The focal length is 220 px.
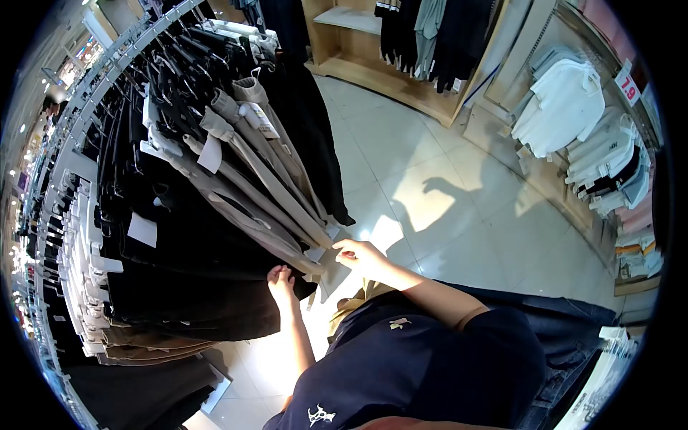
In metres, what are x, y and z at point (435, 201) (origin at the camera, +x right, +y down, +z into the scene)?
(0.681, -0.006, 1.361)

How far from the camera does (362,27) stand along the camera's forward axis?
111.2 centimetres

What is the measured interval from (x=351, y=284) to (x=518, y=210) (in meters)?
1.363

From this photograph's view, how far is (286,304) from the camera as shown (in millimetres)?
425

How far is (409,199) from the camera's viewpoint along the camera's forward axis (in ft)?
4.564

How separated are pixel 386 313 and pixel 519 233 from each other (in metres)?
1.441

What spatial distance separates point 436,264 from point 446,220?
0.310 meters

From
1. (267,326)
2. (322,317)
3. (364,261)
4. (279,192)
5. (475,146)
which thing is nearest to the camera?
(364,261)

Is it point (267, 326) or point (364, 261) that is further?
point (267, 326)

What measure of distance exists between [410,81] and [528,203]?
53.84 inches

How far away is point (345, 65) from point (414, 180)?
3.651ft

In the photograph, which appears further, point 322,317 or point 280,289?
point 322,317

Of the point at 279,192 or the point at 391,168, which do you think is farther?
the point at 391,168

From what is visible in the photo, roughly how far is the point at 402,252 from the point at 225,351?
1.458 metres

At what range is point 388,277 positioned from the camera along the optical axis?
37.8 cm

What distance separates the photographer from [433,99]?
4.806 ft

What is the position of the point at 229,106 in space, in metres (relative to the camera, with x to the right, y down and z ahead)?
(-0.129, -0.119, 0.234)

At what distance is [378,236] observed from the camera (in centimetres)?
136.2

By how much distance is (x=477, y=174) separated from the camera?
137.0 cm

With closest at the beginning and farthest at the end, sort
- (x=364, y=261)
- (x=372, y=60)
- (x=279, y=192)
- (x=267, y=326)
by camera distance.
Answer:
(x=364, y=261), (x=279, y=192), (x=267, y=326), (x=372, y=60)

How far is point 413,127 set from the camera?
1.483 metres

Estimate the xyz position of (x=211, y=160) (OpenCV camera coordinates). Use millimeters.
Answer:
(-155, -53, 247)

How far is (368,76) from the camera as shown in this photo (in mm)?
1543
